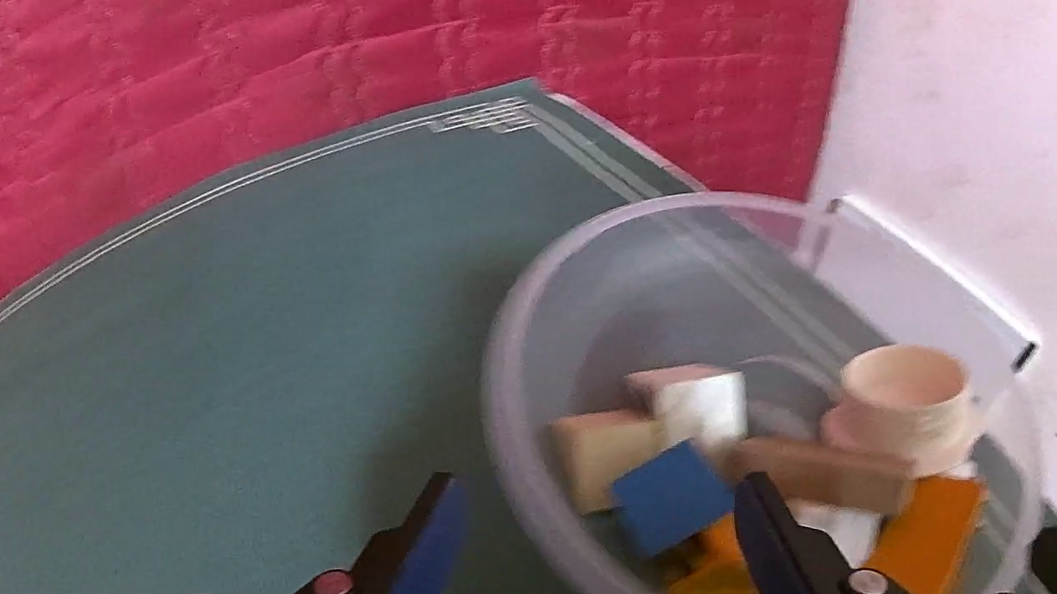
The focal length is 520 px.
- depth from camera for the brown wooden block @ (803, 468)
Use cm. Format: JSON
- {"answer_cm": 14.8}
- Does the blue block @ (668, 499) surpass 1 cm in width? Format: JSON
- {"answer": true}
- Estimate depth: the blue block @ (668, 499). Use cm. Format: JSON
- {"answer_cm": 14.2}
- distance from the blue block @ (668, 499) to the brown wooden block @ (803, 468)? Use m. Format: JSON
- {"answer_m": 0.044}
